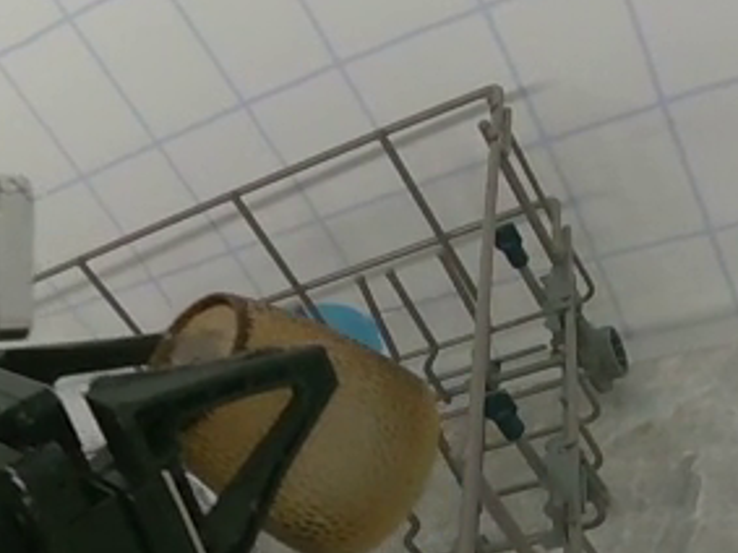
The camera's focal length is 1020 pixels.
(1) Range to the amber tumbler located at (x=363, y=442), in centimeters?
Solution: About 31.9 centimeters
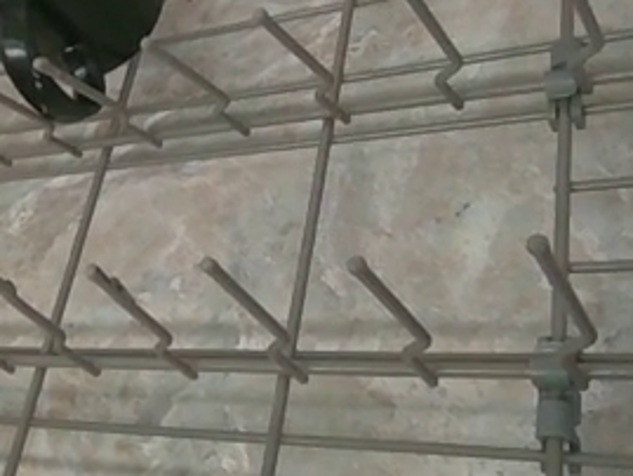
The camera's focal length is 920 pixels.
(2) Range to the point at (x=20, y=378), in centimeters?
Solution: About 40.8 centimeters
